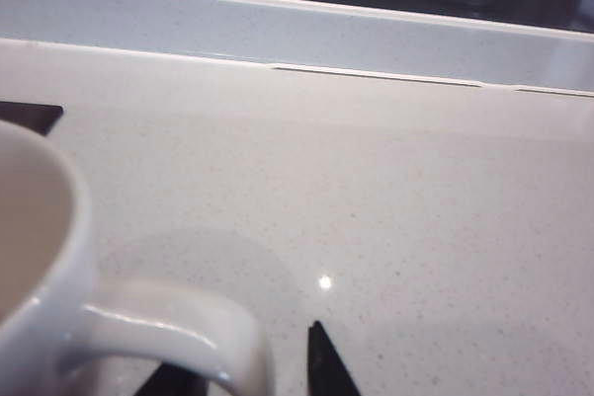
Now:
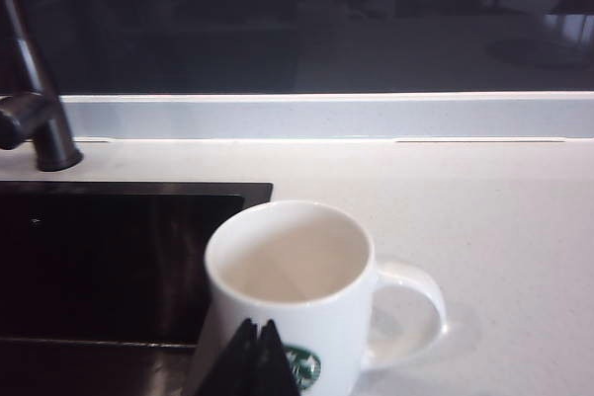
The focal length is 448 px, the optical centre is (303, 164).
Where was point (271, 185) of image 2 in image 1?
[59, 109]
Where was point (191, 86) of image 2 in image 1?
out of view
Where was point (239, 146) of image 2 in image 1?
[33, 51]
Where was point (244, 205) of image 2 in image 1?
out of view
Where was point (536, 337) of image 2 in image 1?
[444, 384]
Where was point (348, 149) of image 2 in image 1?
[203, 71]
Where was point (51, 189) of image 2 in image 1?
out of view
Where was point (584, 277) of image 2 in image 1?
[512, 273]
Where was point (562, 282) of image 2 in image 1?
[483, 281]
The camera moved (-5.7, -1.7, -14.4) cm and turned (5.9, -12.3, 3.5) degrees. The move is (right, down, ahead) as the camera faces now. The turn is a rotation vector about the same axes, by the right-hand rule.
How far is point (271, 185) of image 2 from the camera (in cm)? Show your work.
Same point in image 1: (59, 109)
Lens distortion: small
Corrected for the turn = (59, 109) rotated by (-5.9, 12.3, -3.5) degrees = (172, 169)
Parallax in x = 172 - 271 = -99 px
Pixels from centre = 172 - 303 = -131 px
Depth = (focal length * move right - pixels from centre * move ahead) / parallax = (448 * (-5.7) - (-131) * (-14.4)) / (-99) = (-2553.6 - 1886.4) / (-99) = -4440 / (-99) = 44.8 cm
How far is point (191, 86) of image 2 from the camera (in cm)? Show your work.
Same point in image 1: out of view, so can't triangulate
Depth ~ 55.2 cm
